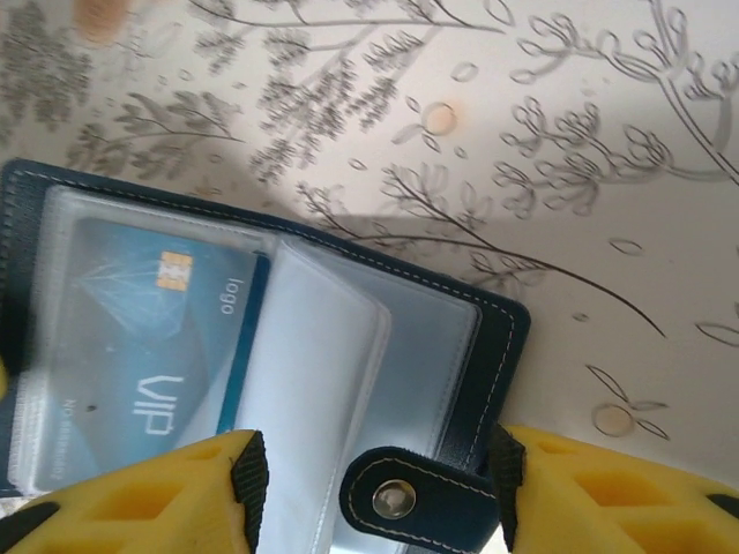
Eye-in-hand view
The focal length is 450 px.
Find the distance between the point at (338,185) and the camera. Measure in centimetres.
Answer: I'd estimate 14.2 cm.
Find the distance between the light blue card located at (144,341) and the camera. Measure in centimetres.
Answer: I'd estimate 13.1 cm.
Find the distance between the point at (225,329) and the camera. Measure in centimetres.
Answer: I'd estimate 13.9 cm.
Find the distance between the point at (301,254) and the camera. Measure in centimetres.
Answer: I'd estimate 12.4 cm.
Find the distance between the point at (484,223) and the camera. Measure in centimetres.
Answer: I'd estimate 12.1 cm.
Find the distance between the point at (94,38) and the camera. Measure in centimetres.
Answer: I'd estimate 19.8 cm.
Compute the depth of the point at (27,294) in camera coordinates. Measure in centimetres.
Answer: 12.0 cm from the camera.
